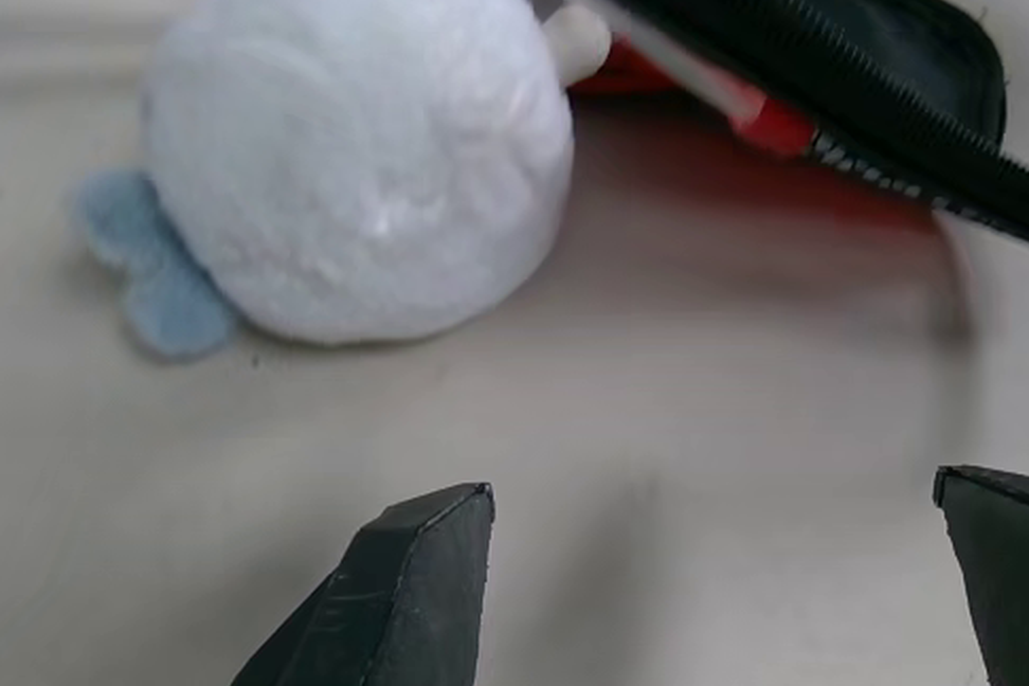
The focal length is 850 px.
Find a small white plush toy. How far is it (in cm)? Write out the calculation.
Location: (356, 132)
Opposite edges: (149, 72), (540, 262)
Size in the image = sqrt((540 - 149)**2 + (262 - 72)**2) = 435 px
Actual size ~ 7.6 cm
Distance from the camera = focal length * actual size / size in the image = 850 * 7.6 / 435 = 14.9 cm
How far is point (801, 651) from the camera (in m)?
0.159
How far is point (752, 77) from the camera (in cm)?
11.6
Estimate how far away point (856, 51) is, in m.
0.117
